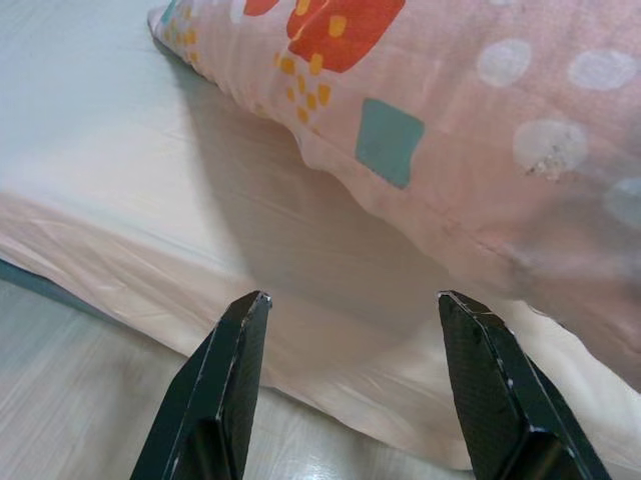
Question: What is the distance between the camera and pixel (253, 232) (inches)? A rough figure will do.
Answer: 15

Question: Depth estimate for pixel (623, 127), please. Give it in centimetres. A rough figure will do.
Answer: 10

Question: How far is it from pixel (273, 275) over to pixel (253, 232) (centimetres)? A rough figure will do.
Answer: 5

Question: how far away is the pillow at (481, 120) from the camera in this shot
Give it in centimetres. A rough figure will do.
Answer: 12

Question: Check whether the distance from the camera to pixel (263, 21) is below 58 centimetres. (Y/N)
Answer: Y

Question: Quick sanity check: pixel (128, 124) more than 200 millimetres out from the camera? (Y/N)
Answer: Y

